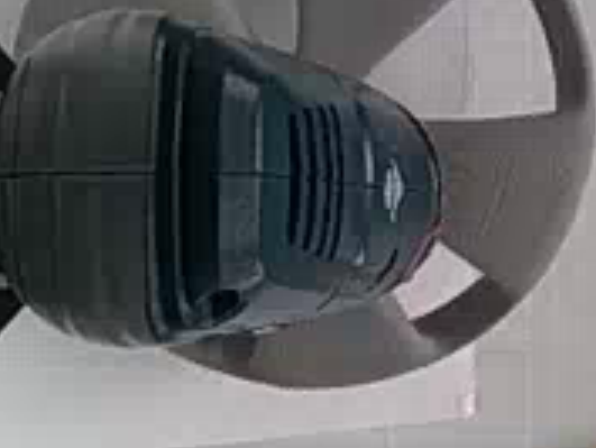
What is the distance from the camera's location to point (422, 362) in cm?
39.8

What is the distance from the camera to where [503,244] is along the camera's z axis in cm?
35.7

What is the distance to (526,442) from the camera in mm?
1303

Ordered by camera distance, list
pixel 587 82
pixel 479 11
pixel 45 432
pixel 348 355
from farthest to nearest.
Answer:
1. pixel 479 11
2. pixel 45 432
3. pixel 348 355
4. pixel 587 82

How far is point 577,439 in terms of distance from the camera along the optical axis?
51.51 inches

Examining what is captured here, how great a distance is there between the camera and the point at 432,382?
0.52 m

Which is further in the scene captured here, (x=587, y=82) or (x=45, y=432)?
(x=45, y=432)

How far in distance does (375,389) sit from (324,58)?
0.27m

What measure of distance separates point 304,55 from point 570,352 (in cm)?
103.7

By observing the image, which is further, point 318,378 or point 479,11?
point 479,11

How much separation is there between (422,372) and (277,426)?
111mm

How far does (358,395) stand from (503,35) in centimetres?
65.1

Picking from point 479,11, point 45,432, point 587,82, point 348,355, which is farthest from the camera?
point 479,11

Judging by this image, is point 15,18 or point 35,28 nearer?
point 35,28

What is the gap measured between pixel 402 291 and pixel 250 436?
0.517ft

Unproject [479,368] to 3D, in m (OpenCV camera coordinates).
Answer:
(0.308, 0.244, 1.228)

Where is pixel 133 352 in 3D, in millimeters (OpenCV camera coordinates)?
(-109, 85, 494)

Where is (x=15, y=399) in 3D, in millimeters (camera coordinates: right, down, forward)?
(-191, 118, 507)

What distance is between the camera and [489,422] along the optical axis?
1.28 m

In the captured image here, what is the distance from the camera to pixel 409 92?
0.42 meters

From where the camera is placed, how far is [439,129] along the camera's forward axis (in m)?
0.35

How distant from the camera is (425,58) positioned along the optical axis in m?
0.42

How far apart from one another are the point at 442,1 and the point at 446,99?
0.12 m
